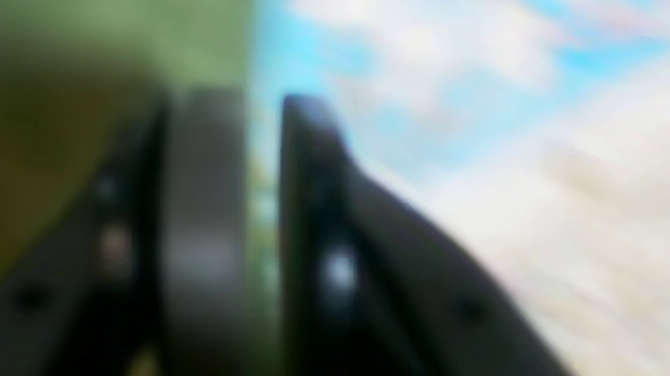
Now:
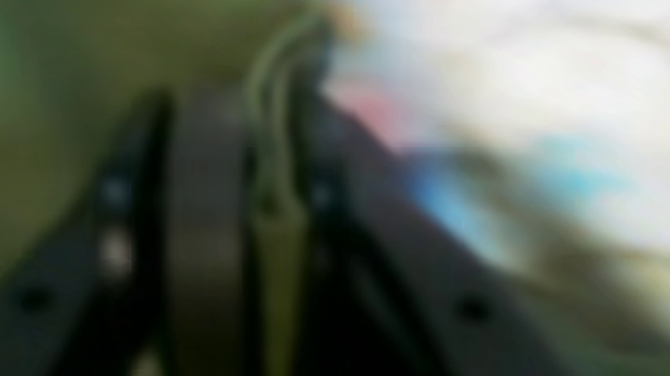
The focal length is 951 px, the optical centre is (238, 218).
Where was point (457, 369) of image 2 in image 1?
on the gripper
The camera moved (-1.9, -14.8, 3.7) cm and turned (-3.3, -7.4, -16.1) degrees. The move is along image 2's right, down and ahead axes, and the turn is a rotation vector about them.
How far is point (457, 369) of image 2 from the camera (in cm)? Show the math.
In image 1: it moves with the camera, so can't triangulate
Estimated depth ≈ 7.3 cm
